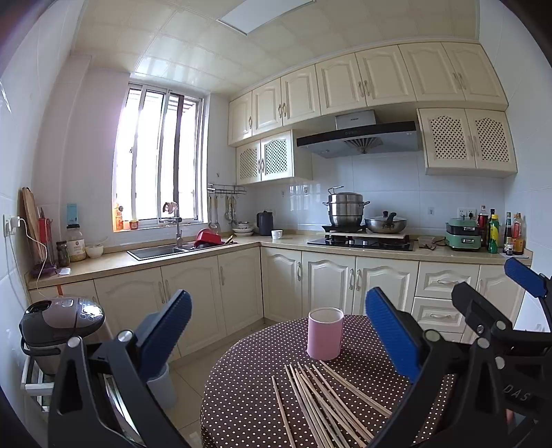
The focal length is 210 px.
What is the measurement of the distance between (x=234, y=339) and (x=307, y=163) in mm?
1807

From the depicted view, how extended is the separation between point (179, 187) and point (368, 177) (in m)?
1.838

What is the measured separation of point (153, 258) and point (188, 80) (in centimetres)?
184.0

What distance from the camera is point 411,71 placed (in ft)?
3.292

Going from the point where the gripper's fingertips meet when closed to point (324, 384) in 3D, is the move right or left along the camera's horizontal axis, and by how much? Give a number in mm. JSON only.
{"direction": "right", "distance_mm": 104}

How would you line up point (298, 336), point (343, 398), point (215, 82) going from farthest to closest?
point (215, 82)
point (298, 336)
point (343, 398)

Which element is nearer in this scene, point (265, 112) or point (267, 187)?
point (265, 112)

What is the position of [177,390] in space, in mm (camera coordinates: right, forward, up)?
(-662, 988, -1050)

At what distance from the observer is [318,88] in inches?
58.71

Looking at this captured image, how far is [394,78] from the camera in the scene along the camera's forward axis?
110.2 cm

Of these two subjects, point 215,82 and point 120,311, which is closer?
point 120,311

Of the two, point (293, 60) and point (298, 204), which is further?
point (298, 204)

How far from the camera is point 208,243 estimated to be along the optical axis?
1.788 metres

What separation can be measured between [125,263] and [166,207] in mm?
705

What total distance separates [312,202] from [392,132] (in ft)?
3.626

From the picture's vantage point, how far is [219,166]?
2220 millimetres

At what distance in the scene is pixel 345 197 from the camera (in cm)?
152.6

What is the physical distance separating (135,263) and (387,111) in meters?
2.072

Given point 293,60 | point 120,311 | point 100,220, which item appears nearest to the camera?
point 120,311

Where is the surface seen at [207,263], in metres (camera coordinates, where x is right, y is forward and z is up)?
(-0.514, 1.491, -0.233)

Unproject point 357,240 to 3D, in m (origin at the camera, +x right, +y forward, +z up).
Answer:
(0.589, 1.483, -0.063)

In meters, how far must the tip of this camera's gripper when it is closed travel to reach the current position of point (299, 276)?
1.579

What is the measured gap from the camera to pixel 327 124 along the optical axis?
5.443 ft

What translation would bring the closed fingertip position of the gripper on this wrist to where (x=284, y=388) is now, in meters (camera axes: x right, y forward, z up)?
(0.015, 0.245, -0.313)

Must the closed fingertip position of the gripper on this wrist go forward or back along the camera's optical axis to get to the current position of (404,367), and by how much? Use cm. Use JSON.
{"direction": "back", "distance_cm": 6.6}

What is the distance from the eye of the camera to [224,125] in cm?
219.3

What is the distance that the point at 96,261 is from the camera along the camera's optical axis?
105.6cm
